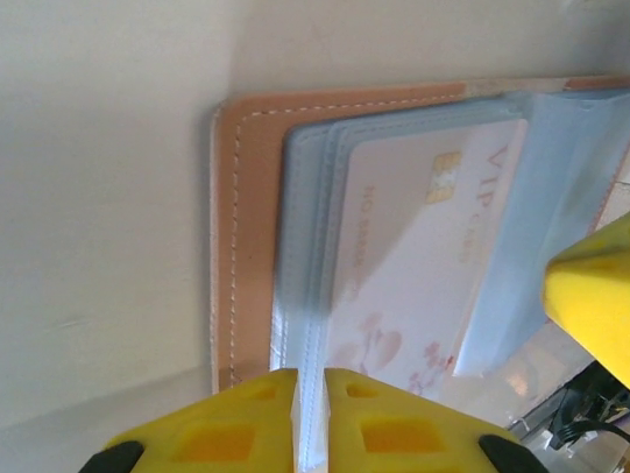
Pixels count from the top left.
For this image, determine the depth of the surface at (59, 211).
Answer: 6.5 cm
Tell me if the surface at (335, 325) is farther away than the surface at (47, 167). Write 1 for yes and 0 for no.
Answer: 1
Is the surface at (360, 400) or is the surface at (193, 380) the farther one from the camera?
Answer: The surface at (193, 380)
